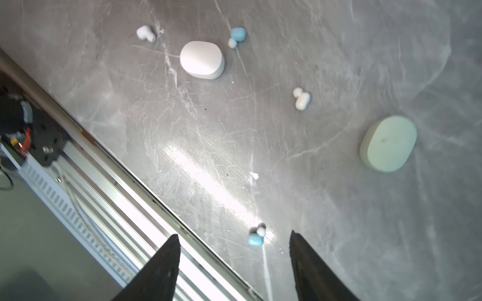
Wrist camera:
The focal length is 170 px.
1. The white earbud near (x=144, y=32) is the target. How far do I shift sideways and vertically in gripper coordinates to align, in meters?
0.139 meters left, then 0.117 meters up
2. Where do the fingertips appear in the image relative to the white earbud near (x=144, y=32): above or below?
below
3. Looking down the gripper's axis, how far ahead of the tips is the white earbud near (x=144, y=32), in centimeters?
23.3 centimeters
